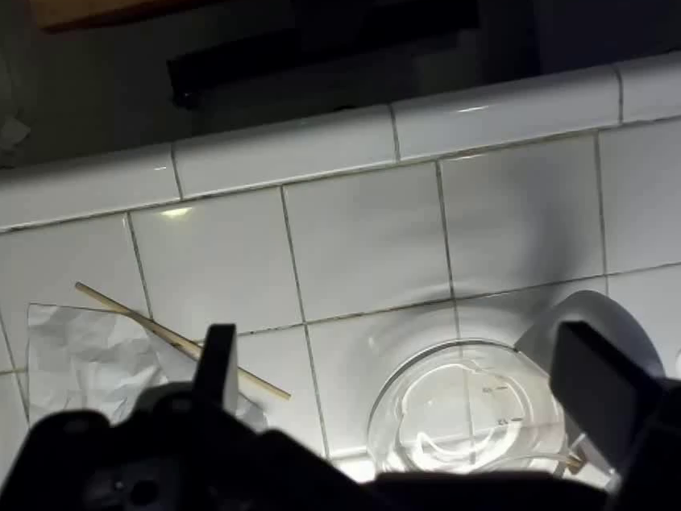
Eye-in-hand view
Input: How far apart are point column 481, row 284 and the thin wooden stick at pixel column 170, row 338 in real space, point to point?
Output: My estimate is 0.234 m.
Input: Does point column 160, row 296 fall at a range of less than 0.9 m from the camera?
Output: yes
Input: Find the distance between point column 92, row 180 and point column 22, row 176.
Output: Straight line: 0.051 m.
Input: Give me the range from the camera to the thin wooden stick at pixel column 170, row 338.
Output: The camera is 0.433 m from the thin wooden stick at pixel column 170, row 338.
